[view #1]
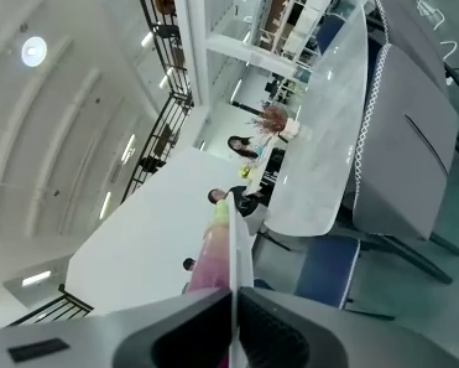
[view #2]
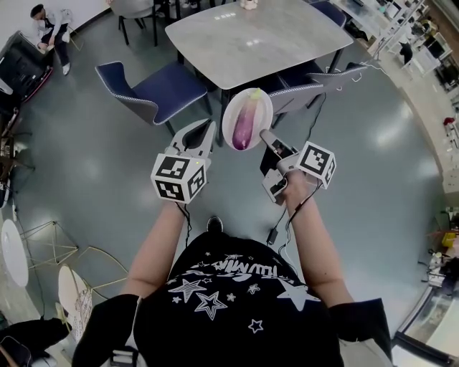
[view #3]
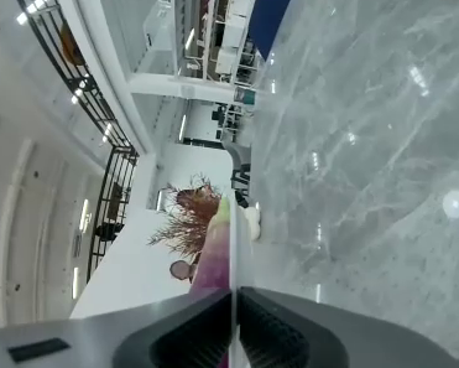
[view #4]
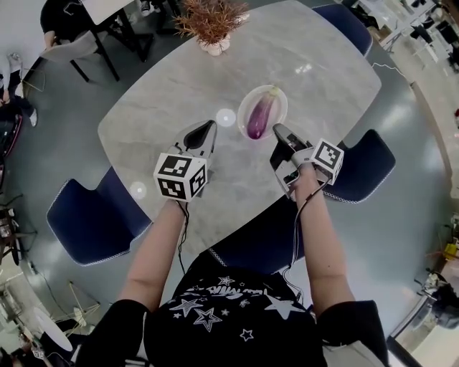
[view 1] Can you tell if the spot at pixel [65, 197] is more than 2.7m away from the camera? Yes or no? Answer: Yes.
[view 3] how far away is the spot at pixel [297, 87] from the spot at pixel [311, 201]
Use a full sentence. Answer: A string stretched from the spot at pixel [311, 201] to the spot at pixel [297, 87] would measure 0.25m.
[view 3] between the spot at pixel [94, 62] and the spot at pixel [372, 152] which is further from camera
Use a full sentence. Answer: Of the spot at pixel [94, 62] and the spot at pixel [372, 152], the one sitting further away is the spot at pixel [94, 62].
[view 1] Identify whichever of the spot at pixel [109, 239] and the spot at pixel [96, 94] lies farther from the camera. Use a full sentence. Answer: Depth comparison of the spot at pixel [109, 239] and the spot at pixel [96, 94]: the farther is the spot at pixel [96, 94].
